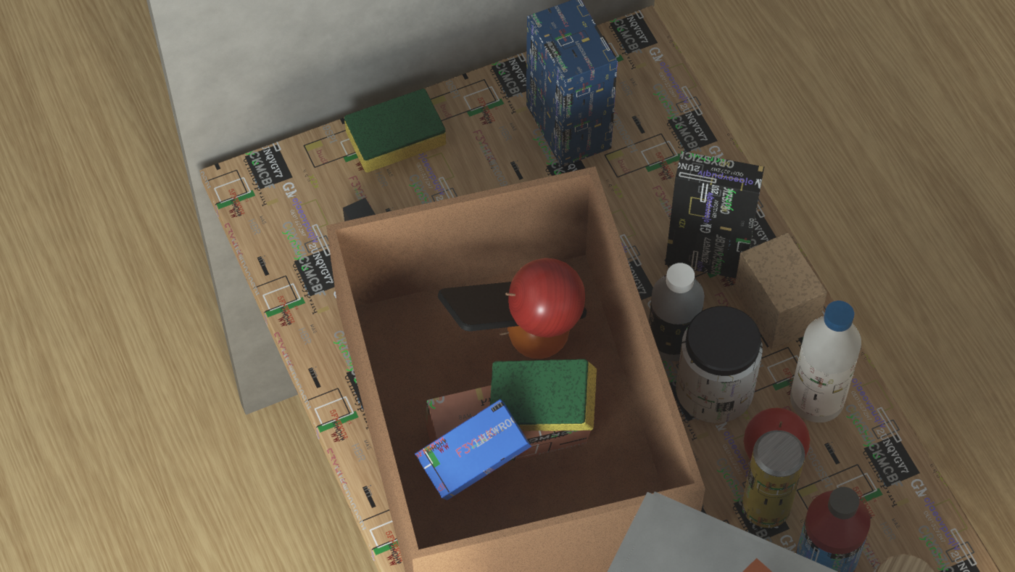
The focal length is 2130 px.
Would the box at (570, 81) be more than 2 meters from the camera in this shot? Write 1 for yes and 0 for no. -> 1
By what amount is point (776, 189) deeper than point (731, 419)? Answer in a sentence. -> How much farther point (776, 189) is than point (731, 419) from the camera: 0.94 meters.
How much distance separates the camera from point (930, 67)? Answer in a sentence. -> From the viewpoint of this photo, point (930, 67) is 3.40 meters away.
